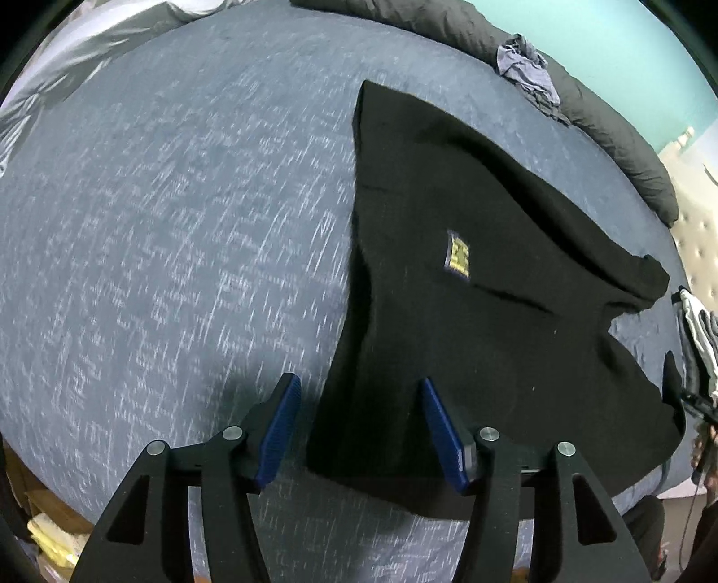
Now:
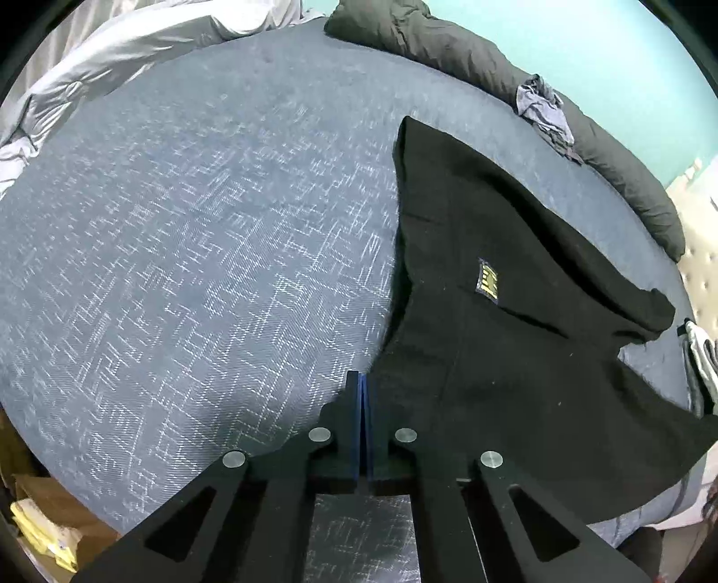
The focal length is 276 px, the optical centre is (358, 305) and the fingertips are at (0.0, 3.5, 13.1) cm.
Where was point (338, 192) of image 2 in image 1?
[288, 170]
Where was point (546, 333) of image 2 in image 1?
[526, 309]
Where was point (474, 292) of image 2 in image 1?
[441, 270]
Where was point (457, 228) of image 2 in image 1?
[422, 198]
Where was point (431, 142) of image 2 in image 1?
[392, 106]
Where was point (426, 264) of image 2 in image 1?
[385, 241]
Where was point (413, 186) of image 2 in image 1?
[369, 155]
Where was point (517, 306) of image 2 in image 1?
[492, 282]
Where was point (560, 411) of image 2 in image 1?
[544, 396]
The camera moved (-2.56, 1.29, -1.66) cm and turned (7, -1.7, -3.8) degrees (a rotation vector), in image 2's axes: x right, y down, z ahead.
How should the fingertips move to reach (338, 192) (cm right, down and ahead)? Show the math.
Same point in image 1: (288, 170)
Lens distortion: too large to triangulate
Depth by eye ≈ 22.2 cm
Right of the camera ≈ -1.7 cm
Down from the camera ≈ -9.7 cm
From the fingertips = (right, down, depth) − fingertips = (-1.7, -9.7, 22.2) − (0.0, 3.5, 13.1) = (-1.7, -13.2, 9.1) cm
Between the fingers? no
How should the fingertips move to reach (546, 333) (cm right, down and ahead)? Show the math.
Same point in image 1: (526, 309)
Lens distortion: too large to triangulate
Depth by eye ≈ 20.0 cm
Right of the camera ≈ 16.5 cm
Down from the camera ≈ 2.5 cm
From the fingertips = (right, down, depth) − fingertips = (16.5, 2.5, 20.0) − (0.0, 3.5, 13.1) = (16.5, -1.0, 6.9) cm
Between the fingers? no
